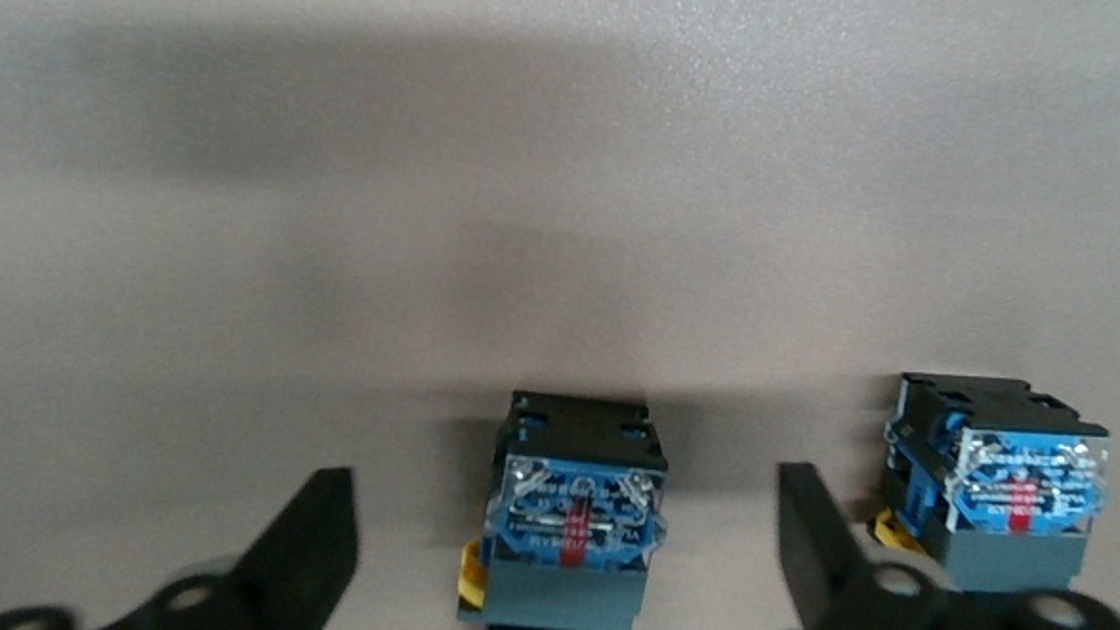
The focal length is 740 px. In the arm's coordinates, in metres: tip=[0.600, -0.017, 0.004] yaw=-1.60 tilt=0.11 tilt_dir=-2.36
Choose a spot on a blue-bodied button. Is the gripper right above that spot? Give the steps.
Blue-bodied button: at (573, 512)
Spot straight below the gripper: (566, 479)
Gap right in the picture ≈ 0.001 m
Gap up in the picture ≈ 0.005 m (as if seen from straight overhead; perspective puts the point's pixel below the landing spot)
Picture right, in the arm's axes = (cos(yaw), sin(yaw)) = (cos(-1.60), sin(-1.60)) = (-0.029, -1.000)
Picture up, in the arm's axes = (-sin(yaw), cos(yaw)) = (1.000, -0.029)
Move = gap right * picture right + gap up * picture up = 0.001 * (-0.029, -1.000) + 0.005 * (1.000, -0.029) = (0.005, -0.001) m
Target = tip + move = (0.600, -0.017) + (0.005, -0.001) = (0.605, -0.018) m
Length of the move = sqrt(0.005^2 + (-0.001)^2) = 0.005 m
Lined up (within 0.02 m)? 0.005 < 0.02, so yes
